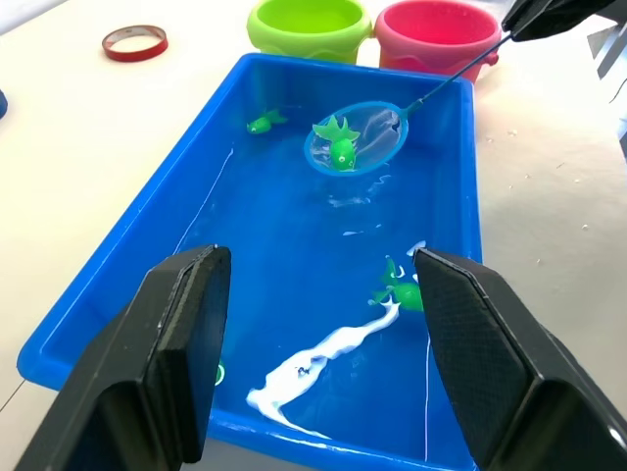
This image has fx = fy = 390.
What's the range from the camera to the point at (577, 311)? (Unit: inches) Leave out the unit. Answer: 9.7
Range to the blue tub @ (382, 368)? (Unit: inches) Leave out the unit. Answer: 8.2
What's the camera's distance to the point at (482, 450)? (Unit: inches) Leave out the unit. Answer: 2.6
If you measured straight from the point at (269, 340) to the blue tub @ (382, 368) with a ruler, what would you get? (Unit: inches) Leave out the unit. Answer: 2.5
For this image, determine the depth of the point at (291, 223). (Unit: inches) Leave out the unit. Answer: 11.0
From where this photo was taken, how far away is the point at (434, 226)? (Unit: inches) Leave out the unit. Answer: 10.7
